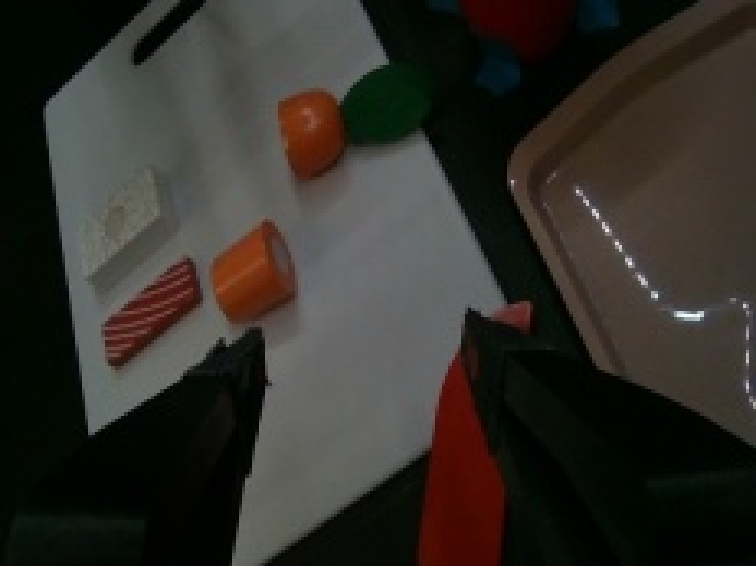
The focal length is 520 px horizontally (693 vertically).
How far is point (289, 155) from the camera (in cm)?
32.6
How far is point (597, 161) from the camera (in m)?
0.276
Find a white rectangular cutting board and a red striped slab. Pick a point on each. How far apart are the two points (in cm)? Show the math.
White rectangular cutting board: pixel (230, 63), depth ≈ 40.7 cm
Red striped slab: pixel (148, 312), depth ≈ 35.6 cm
Offset in the image plane ≈ 15.3 cm
Depth offset = 40.7 - 35.6 = 5.1 cm
Straight-line distance = √(offset in the image plane² + depth offset²) = √(15.3² + 5.1²) = 16.1 cm
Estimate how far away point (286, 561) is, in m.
0.286
